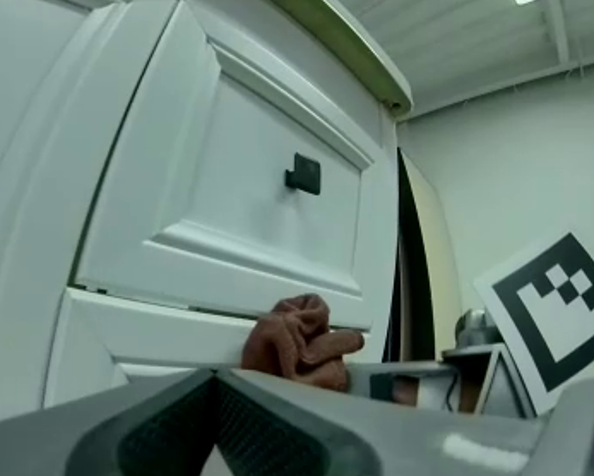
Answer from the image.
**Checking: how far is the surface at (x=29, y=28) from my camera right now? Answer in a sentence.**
From the look of it, the surface at (x=29, y=28) is 7.1 cm from the camera.

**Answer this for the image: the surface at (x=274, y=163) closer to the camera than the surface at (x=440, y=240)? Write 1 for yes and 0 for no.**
1

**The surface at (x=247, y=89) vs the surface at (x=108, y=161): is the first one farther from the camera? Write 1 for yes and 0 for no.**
1

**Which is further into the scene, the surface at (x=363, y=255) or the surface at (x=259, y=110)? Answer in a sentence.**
Out of the surface at (x=363, y=255) and the surface at (x=259, y=110), the one further from the camera is the surface at (x=363, y=255).

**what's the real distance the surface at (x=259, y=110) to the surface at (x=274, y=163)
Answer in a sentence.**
The vector from the surface at (x=259, y=110) to the surface at (x=274, y=163) has a length of 4.6 cm.

